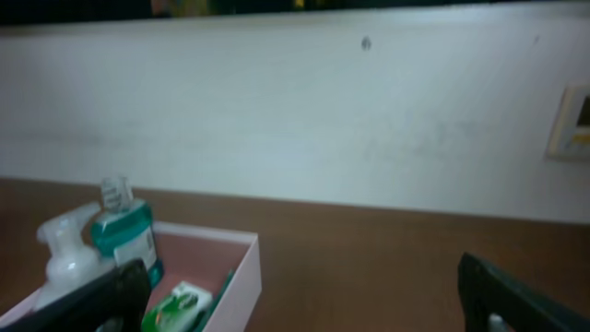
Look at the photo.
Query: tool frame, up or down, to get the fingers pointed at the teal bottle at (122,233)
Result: down
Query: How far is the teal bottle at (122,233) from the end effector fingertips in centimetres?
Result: 34.9 cm
